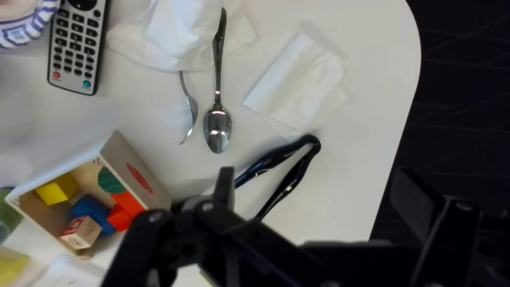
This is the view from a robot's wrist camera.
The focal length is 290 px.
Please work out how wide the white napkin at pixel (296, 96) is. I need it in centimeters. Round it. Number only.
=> 12
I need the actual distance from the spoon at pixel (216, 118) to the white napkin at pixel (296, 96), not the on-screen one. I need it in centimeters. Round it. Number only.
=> 11
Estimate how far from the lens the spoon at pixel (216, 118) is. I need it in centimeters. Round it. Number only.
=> 37
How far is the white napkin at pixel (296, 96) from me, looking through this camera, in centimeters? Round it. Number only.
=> 39
